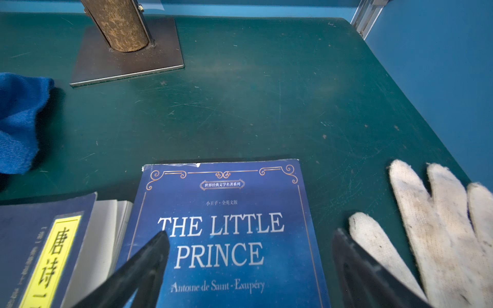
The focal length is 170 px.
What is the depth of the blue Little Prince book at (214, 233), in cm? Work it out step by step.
Physical size ≈ 15.7 cm
Opposite edges: (125, 233), (314, 233)
Size in pixels = 314 - 125 = 189 px
Distance from the camera = focal length × physical size / size in pixels = 170 × 15.7 / 189 = 14.1 cm
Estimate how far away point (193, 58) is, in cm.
27.8
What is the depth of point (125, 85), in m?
0.238
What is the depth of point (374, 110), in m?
0.242
